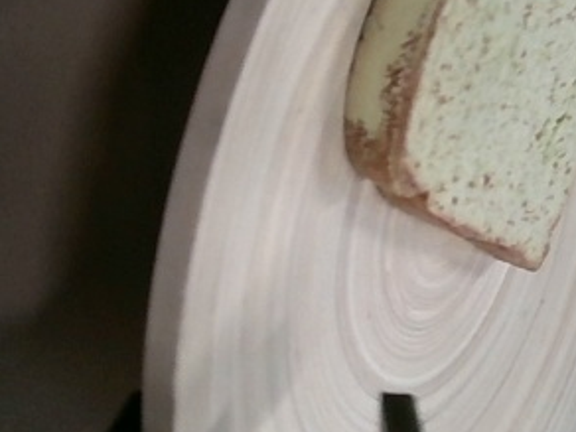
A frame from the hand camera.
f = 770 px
What depth does the camera see the spot at x=146, y=257 at (cm)? No need to be exact. Format: JSON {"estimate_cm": 18}
what is distance of the spot at x=107, y=62 to the camera
Give it in cm. No need to be exact. Format: JSON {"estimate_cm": 16}
Which is the far one, the spot at x=547, y=113 or the spot at x=527, y=409? Format: JSON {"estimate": "spot at x=527, y=409"}
Please tell me the depth of the spot at x=231, y=344 as seen from the camera. Give it in cm. No need to be exact. Format: JSON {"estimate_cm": 16}
Which of the spot at x=46, y=356 and the spot at x=180, y=279 is the camera farther from? Format: JSON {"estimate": "spot at x=46, y=356"}
Give an estimate of the distance between the spot at x=231, y=344 and the spot at x=180, y=279. Give it in cm. No need to be exact. Format: JSON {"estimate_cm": 4}
